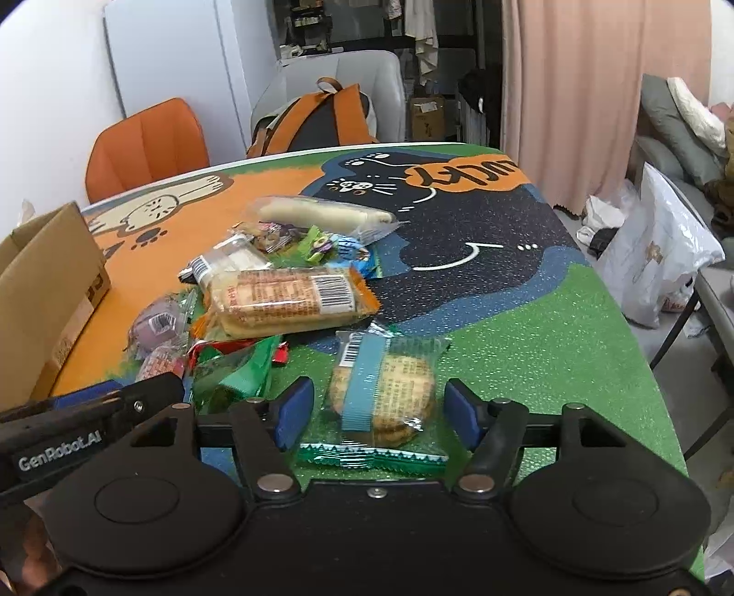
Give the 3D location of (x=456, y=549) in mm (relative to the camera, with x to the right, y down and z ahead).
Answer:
(12, 37, 41)

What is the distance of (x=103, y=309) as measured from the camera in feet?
0.830

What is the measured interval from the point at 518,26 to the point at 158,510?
1.670 meters

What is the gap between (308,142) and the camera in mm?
727

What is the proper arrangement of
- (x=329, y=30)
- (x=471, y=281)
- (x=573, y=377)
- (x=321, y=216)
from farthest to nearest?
1. (x=329, y=30)
2. (x=321, y=216)
3. (x=471, y=281)
4. (x=573, y=377)

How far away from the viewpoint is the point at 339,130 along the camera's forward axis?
710mm

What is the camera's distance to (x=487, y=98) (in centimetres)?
140.1

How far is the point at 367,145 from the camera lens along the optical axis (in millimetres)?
498

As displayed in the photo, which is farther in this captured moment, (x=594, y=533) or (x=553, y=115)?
(x=553, y=115)

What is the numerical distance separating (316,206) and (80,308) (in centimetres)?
24.0

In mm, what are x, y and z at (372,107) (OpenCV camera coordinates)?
(-10, -471, 735)

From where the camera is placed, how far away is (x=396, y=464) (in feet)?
0.396

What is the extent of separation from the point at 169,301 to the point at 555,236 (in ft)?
1.024

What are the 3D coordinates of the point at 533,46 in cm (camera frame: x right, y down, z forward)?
(68.3, -111.4, 106.3)

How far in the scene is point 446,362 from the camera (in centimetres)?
18.3

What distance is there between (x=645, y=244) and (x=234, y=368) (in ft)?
4.443

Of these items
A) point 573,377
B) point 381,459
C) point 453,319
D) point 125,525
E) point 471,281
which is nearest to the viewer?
point 125,525

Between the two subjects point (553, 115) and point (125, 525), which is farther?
point (553, 115)

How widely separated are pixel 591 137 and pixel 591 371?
5.747 feet

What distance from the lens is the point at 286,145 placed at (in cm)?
73.8

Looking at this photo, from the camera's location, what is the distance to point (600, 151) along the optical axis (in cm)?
138.4

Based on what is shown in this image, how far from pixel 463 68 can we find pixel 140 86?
2.764 metres

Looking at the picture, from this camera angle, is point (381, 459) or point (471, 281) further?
point (471, 281)
